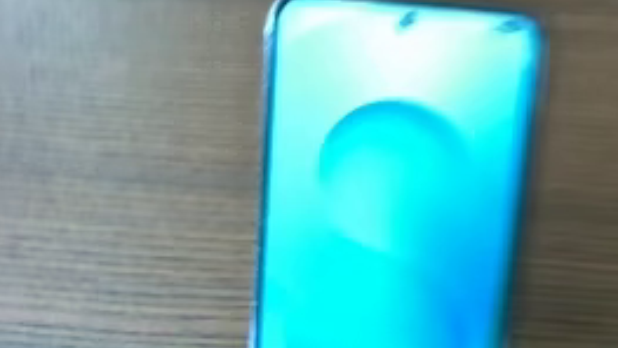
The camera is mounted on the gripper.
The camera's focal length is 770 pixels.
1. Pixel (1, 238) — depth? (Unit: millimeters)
228 mm.
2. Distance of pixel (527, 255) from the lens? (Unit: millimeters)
214 mm.
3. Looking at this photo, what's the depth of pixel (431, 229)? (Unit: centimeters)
20.7 cm.
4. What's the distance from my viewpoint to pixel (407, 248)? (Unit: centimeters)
20.9 cm.
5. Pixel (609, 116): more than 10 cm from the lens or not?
Yes.
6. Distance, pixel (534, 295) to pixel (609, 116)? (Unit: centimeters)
5.6 cm.
